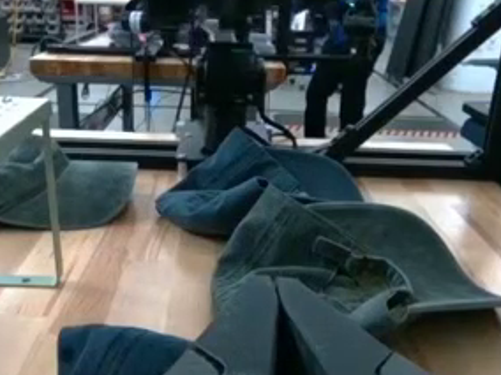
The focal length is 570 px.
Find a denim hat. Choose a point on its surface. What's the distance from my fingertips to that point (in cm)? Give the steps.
Where the fingertips would meet: at (273, 313), depth ~ 11.0 cm
Denim hat: at (207, 203), depth ~ 59.7 cm
Ahead = object depth - fingertip depth = 59.7 - 11.0 = 48.7 cm
Right of the fingertips ~ -2.4 cm
Down from the fingertips ~ -3.0 cm
Straight-line distance = sqrt(ahead**2 + right**2 + down**2) = sqrt(48.7**2 + (-2.4)**2 + (-3.0)**2) = 48.9 cm
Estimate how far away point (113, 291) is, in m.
0.494
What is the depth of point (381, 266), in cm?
48.9
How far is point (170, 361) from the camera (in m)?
0.299
